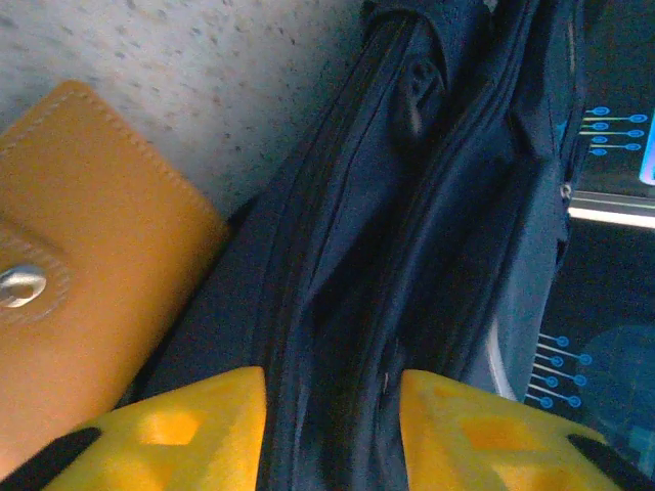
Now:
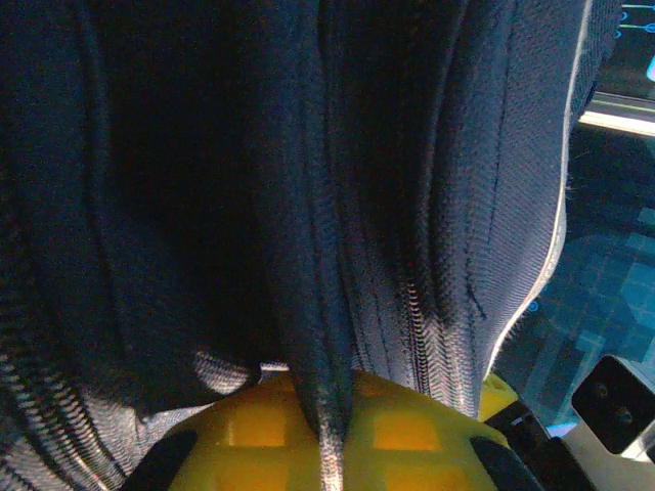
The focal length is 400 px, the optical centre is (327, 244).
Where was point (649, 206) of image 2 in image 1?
out of view
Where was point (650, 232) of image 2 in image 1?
out of view
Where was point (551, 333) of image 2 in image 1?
[599, 431]
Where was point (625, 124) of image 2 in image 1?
[633, 220]
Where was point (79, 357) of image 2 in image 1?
moved
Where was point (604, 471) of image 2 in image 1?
out of view
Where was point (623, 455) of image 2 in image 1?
out of view
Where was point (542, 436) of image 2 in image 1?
out of view
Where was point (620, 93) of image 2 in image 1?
[622, 193]
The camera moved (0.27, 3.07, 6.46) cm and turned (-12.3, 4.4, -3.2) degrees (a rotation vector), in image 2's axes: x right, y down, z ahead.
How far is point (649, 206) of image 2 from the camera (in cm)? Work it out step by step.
Same point in image 1: out of view, so can't triangulate
Depth ≈ 62.7 cm
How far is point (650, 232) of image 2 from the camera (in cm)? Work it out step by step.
Same point in image 1: out of view, so can't triangulate
Depth ≈ 62.3 cm
